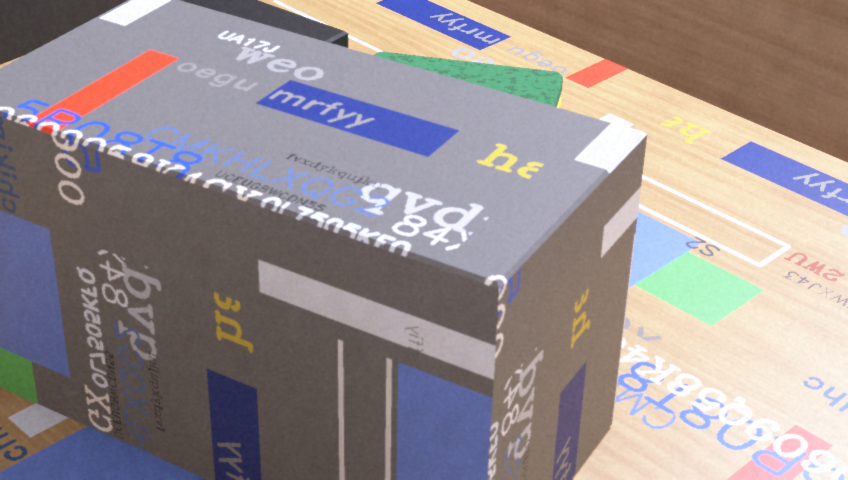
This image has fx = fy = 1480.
the surface at (578, 180) depth	28.2 centimetres
real distance the surface at (798, 421) to the surface at (40, 93)	18.6 centimetres
nearer the camera, the surface at (261, 472) or the surface at (735, 336)	the surface at (261, 472)
real distance the surface at (261, 472) to the surface at (578, 180)	9.2 centimetres
camera range to the surface at (500, 133)	29.7 centimetres
the surface at (40, 93) z distance from camera	30.7 centimetres
the surface at (590, 433) distance from lens	32.7 centimetres
measured depth of the surface at (798, 421)	34.4 centimetres
